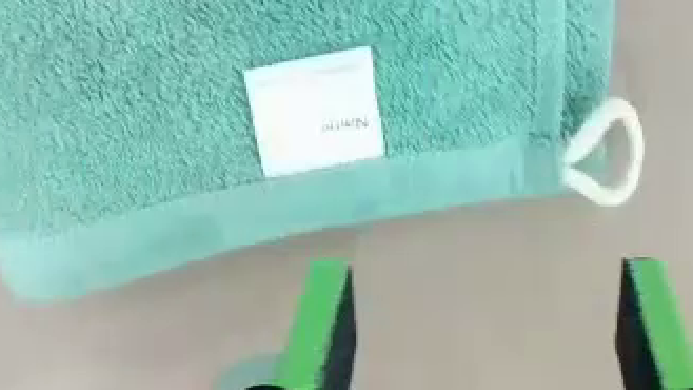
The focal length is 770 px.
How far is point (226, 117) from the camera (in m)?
0.19
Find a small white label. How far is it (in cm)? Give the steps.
Location: (314, 104)
Edges: (253, 125), (375, 101)
Size in the image = √((375 - 253)² + (125 - 101)²) = 124 px
Real size ≈ 3.3 cm
Distance from the camera = focal length × real size / size in the image = 770 × 3.3 / 124 = 20.5 cm
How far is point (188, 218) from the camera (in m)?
0.20
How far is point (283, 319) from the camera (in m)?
0.22
